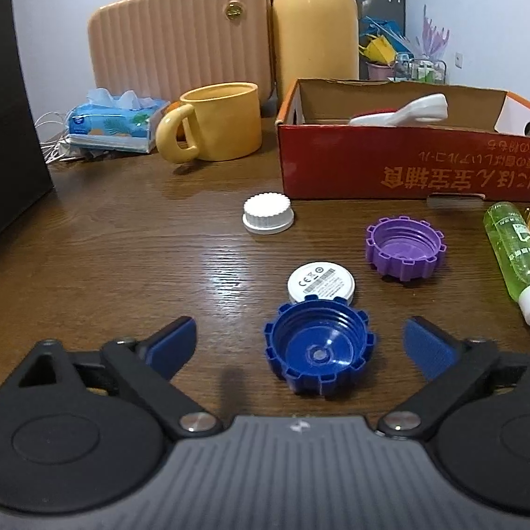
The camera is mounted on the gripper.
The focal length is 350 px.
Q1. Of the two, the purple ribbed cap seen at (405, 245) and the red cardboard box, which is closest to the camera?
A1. purple ribbed cap

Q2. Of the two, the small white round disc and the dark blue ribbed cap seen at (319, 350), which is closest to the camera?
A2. dark blue ribbed cap

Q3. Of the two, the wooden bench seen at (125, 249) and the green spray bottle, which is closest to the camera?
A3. green spray bottle

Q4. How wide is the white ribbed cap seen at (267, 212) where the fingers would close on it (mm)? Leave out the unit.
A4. 40

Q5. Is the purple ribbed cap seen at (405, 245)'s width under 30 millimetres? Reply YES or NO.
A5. NO

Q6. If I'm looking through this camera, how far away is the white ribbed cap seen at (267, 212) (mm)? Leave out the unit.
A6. 269

